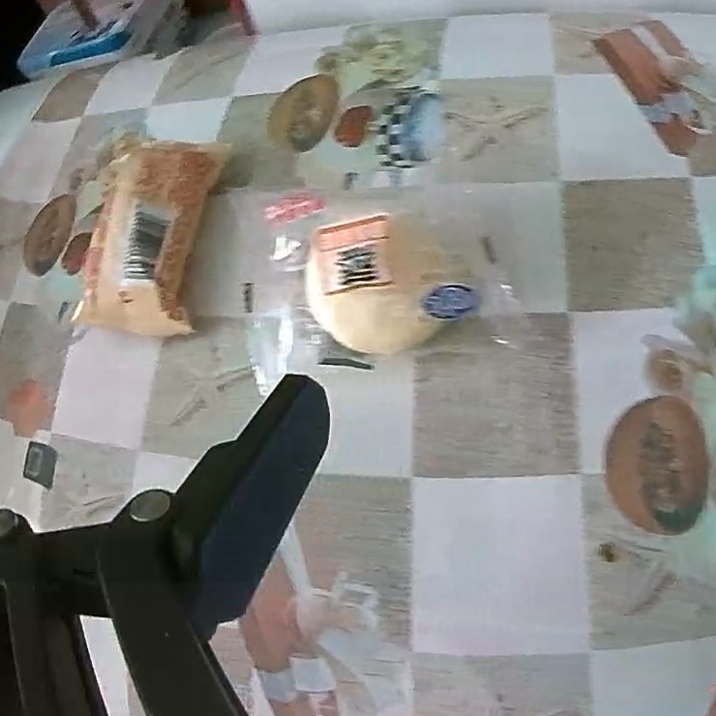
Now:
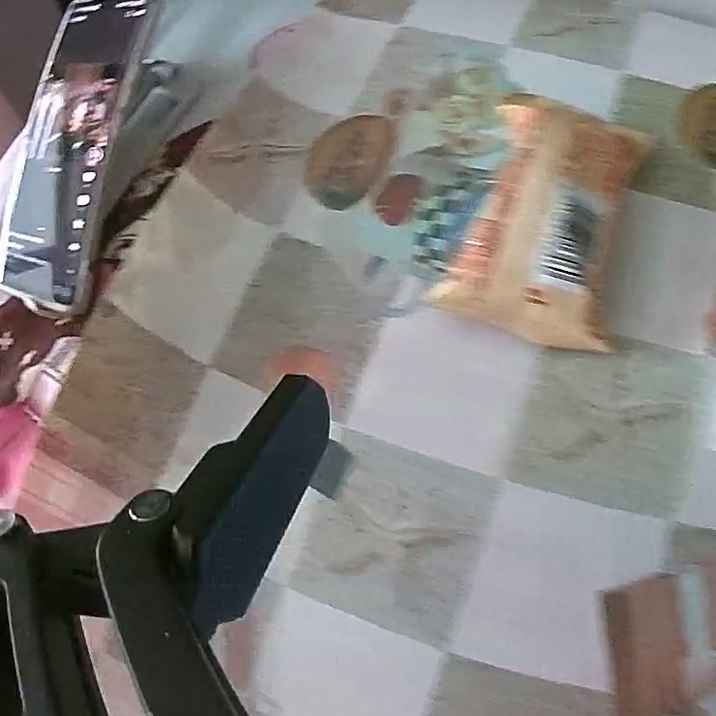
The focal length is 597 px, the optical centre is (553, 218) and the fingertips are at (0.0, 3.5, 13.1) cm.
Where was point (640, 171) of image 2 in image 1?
[227, 176]
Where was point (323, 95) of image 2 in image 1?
[33, 190]
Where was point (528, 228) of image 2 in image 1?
[114, 246]
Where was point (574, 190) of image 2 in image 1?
[140, 206]
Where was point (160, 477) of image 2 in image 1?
out of view
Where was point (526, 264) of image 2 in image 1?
[116, 274]
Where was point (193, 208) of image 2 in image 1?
out of view
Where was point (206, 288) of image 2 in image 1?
out of view
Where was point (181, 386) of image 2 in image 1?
out of view
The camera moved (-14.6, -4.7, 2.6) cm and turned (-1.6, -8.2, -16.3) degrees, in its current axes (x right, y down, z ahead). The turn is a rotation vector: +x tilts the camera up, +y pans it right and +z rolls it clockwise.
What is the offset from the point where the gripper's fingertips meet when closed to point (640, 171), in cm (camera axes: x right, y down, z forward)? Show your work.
In image 1: (227, 176)
Lens distortion: too large to triangulate
Depth by eye ≈ 26.1 cm
Right of the camera = (x − centre x) × depth / focal length = (640 − 553) × 26.1 / 597 = 3.8 cm
Down from the camera = (y − centre y) × depth / focal length = (171 − 218) × 26.1 / 597 = -2.1 cm
From the fingertips = (right, down, depth) − fingertips = (3.8, -2.1, 26.1) − (0.0, 3.5, 13.1) = (3.8, -5.6, 13.0) cm
Would closing now pinch that exact spot? no
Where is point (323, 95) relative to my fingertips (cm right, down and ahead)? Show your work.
In image 1: (33, 190)
Lens distortion: too large to triangulate
Depth by eye ≈ 27.4 cm
Right of the camera ≈ -11.3 cm
Down from the camera ≈ -6.1 cm
From the fingertips = (right, down, depth) − fingertips = (-11.3, -6.1, 27.4) − (0.0, 3.5, 13.1) = (-11.3, -9.6, 14.3) cm
Would closing now pinch that exact spot? no
